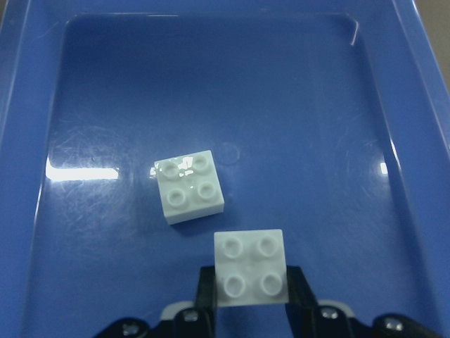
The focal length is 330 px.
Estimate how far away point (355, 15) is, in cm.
24.7
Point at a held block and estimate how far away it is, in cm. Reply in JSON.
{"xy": [251, 267], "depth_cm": 14.7}
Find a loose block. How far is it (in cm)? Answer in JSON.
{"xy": [189, 185], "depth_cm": 17.6}
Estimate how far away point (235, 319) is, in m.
0.170
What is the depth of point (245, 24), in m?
0.245
